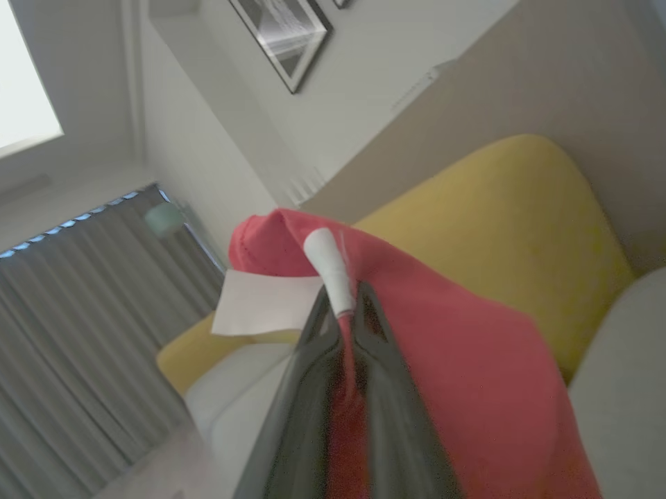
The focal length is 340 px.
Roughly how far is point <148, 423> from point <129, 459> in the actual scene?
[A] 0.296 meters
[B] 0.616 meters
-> A
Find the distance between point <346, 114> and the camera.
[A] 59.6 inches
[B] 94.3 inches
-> A
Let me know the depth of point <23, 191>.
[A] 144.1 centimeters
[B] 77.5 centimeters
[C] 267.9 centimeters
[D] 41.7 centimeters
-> C
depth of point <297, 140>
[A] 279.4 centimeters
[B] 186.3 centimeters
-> B
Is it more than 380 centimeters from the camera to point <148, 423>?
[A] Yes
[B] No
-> B
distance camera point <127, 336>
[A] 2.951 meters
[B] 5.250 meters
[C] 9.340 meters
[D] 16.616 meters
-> A
